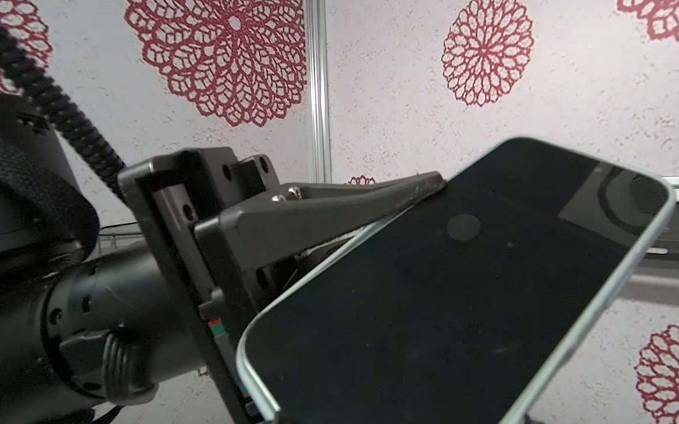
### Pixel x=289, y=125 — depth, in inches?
36.0

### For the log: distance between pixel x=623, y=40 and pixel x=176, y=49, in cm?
73.3

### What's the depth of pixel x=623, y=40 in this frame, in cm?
47.2

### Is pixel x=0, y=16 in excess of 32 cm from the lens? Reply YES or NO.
YES.

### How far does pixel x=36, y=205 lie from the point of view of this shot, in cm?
17.8

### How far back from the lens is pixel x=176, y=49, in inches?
30.3

